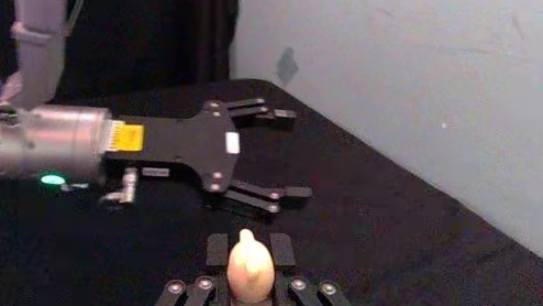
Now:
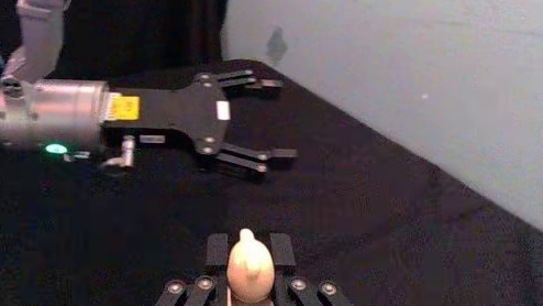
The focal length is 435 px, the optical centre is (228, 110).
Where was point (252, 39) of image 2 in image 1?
[261, 57]
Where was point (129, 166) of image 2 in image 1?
[129, 202]
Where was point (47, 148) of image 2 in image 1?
[43, 178]
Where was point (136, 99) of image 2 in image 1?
[141, 128]
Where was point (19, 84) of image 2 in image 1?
[14, 111]
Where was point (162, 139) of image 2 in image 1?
[166, 172]
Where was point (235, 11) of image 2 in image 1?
[245, 28]
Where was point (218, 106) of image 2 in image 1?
[227, 137]
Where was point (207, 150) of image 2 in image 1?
[214, 187]
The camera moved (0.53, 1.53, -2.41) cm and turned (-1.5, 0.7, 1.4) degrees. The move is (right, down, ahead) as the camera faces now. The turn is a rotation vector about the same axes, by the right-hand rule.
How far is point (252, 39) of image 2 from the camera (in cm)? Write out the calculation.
Same point in image 1: (261, 57)
Lens distortion: small
Corrected for the turn = (261, 57) rotated by (1.5, -0.7, -1.4) degrees = (254, 45)
Parallax in y = 45 − 39 = 6 px, too small to triangulate
Estimated depth ≈ 87.9 cm
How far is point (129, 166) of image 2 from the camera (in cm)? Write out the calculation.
Same point in image 1: (129, 202)
Lens distortion: small
Corrected for the turn = (129, 202) rotated by (1.5, -0.7, -1.4) degrees = (126, 193)
Parallax in y = 193 − 166 = 27 px
Pixels from centre = 193 − 110 = 83 px
Depth = (focal length × move down − pixels from centre × move ahead) / parallax = (435 × 1.53 − 83 × (-2.41)) / 27 = (665.55 − (-200.03)) / 27 = 865.58 / 27 = 32.1 cm
